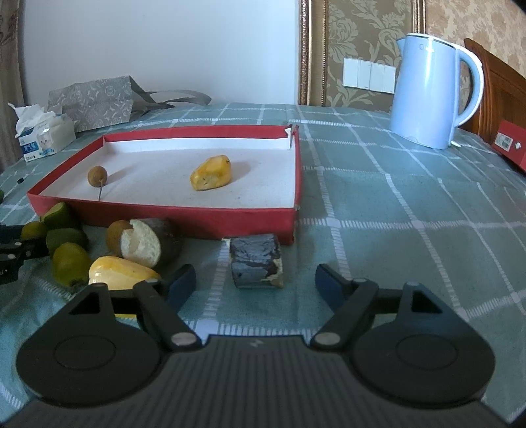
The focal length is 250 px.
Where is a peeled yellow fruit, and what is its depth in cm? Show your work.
Pixel: (214, 173)
Edge pixels: (190, 178), (230, 168)
Span in pixels = sqrt((230 - 190)**2 + (178 - 168)**2) = 41 px
True span ~ 4.3 cm
Distance = focal length * true span / span in pixels = 250 * 4.3 / 41 = 26.2 cm
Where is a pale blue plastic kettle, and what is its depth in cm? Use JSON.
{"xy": [424, 113], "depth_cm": 36.9}
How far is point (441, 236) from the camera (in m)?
0.18
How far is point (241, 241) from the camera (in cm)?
14.8
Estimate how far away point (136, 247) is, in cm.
14.6
